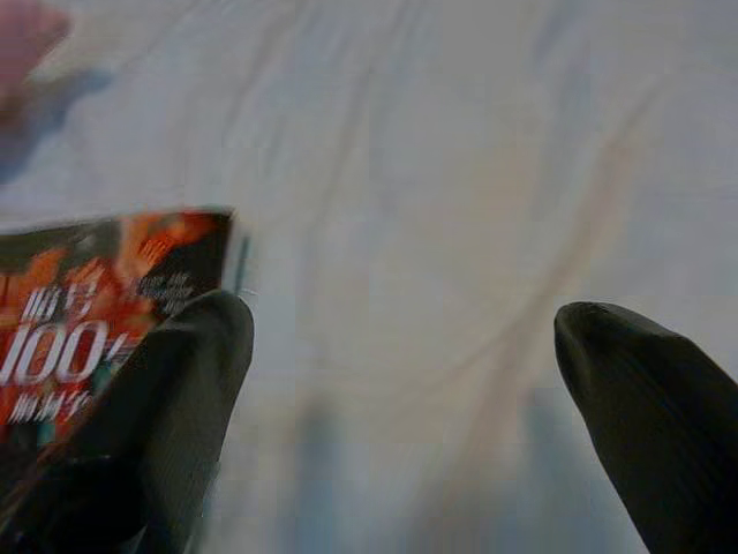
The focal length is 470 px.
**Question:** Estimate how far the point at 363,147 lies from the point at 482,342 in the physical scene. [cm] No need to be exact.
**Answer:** It's about 13 cm.

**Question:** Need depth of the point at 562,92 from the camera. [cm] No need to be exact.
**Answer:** Roughly 27 cm from the viewpoint.

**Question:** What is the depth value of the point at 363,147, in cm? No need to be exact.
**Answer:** The depth is 26 cm.

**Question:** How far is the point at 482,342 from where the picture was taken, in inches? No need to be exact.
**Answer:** I'd estimate 7 in.

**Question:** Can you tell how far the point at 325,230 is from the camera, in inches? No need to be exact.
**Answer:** Roughly 9 in from the viewpoint.

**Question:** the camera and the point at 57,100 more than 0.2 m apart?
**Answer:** yes

